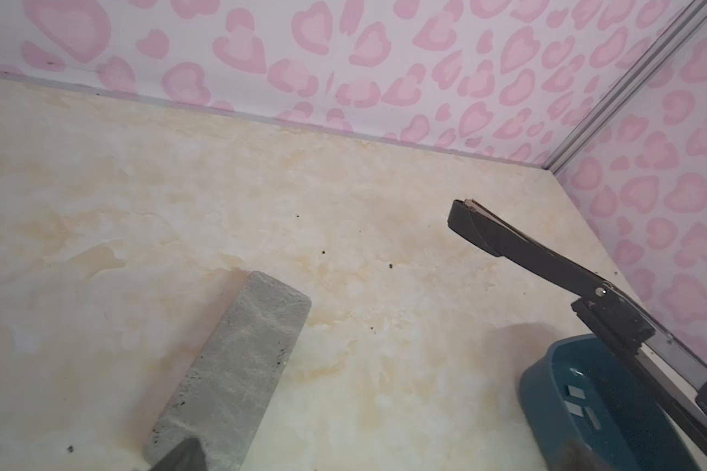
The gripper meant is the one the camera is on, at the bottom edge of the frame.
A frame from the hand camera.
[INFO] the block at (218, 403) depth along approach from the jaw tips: 5.4 in
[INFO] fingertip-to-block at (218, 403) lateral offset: 4.6 in to the left
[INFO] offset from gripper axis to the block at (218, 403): 4.6 in to the left, 5.2 in down
